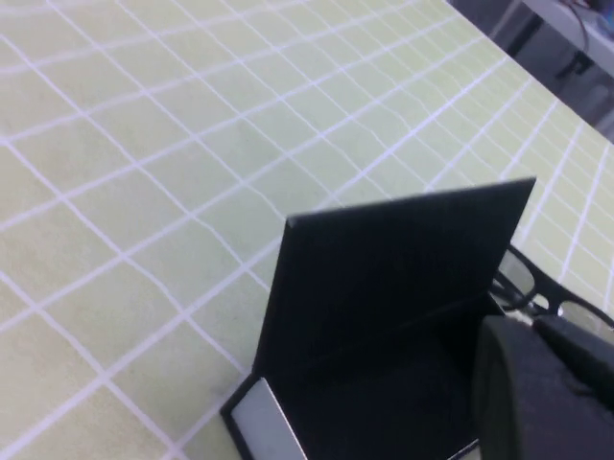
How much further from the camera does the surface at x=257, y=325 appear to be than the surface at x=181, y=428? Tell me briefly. Close to 0.047 m.
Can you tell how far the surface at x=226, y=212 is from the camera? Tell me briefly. Looks like 0.315 m.
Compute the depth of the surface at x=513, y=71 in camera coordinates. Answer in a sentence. It's 0.671 m away.
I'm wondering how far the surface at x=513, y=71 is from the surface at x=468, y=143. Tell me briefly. Looks like 0.223 m.
